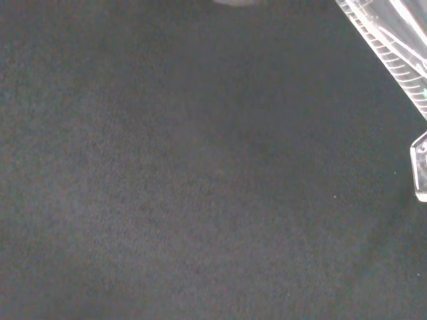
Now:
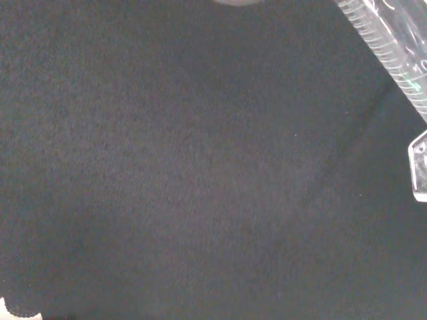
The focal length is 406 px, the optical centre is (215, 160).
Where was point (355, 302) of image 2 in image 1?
out of view
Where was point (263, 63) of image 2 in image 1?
[296, 116]
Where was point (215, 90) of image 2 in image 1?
[243, 143]
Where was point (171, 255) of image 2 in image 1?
out of view
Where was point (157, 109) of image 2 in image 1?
[181, 161]
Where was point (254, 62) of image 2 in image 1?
[286, 114]
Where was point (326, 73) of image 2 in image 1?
[368, 128]
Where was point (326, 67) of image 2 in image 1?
[368, 122]
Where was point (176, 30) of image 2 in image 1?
[203, 81]
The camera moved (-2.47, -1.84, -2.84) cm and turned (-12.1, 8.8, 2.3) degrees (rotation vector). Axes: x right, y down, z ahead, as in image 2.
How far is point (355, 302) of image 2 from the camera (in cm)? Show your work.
Match in image 1: out of view, so can't triangulate
Estimated depth ≈ 39.7 cm
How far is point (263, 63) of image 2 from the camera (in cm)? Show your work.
Match in image 1: (296, 116)
Lens distortion: small
Corrected for the turn = (296, 116) rotated by (12.1, -8.8, -2.3) degrees = (231, 25)
Shift in y = 25 - 63 = -38 px
Pixels from centre = 25 - 160 = -135 px
Depth = (focal length * move down - pixels from centre * move ahead) / shift = (406 * (-1.84) - (-135) * (-2.84)) / (-38) = (-747.04 - 383.4) / (-38) = -1130.44 / (-38) = 29.7 cm
